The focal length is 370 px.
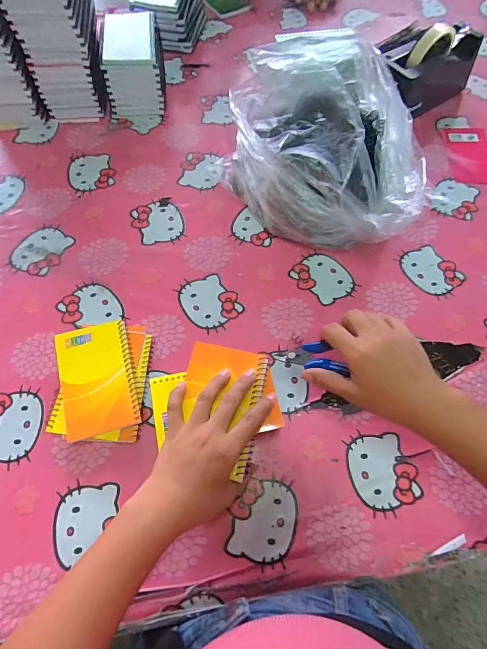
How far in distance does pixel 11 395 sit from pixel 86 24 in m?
0.554

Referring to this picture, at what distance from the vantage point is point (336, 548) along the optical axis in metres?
0.385

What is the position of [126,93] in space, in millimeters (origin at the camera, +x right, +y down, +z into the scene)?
(-196, -388, 628)

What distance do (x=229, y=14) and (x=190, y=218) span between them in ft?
1.859

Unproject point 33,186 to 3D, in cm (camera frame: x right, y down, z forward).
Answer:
(-33.6, -22.0, 59.9)

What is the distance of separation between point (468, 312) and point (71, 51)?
2.249ft

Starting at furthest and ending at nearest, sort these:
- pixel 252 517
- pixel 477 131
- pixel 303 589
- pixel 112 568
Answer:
pixel 477 131 → pixel 252 517 → pixel 303 589 → pixel 112 568

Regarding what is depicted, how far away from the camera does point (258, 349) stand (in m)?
0.481

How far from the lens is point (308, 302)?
51.0 centimetres

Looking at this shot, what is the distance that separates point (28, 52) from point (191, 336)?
48.8 centimetres

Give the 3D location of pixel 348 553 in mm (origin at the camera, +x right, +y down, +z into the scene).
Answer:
(107, 234, 383)

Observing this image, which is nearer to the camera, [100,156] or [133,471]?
[133,471]

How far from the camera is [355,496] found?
1.338ft

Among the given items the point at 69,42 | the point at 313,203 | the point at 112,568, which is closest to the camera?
the point at 112,568

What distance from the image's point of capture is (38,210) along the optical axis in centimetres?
57.7

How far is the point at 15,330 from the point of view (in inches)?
19.19

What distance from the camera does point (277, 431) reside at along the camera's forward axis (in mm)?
436

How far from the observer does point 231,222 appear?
56.9 centimetres

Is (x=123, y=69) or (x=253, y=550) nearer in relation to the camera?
(x=253, y=550)

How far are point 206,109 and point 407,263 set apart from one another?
1.472 ft

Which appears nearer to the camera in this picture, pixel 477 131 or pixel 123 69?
pixel 123 69

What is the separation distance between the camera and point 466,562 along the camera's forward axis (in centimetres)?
114.3

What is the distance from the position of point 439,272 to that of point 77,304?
0.509 m
